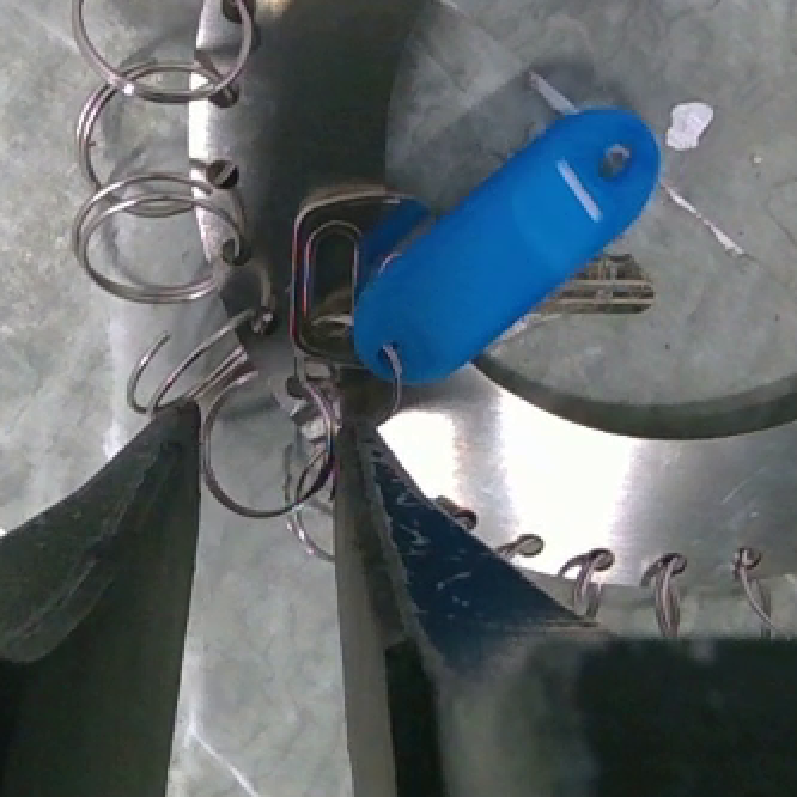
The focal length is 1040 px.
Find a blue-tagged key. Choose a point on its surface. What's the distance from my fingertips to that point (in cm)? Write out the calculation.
Where the fingertips would meet: at (270, 419), depth ≈ 14.9 cm
Blue-tagged key: at (467, 274), depth ≈ 13.7 cm
Forward = object depth - fingertip depth = 13.7 - 14.9 = -1.2 cm
Right of the fingertips ≈ 2.7 cm
Down from the fingertips ≈ -2.1 cm
Distance = √(forward² + right² + down²) = √((-1.2)² + 2.7² + (-2.1)²) = 3.6 cm
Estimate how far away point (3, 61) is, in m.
0.142
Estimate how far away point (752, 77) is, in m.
0.140
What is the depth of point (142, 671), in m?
0.100
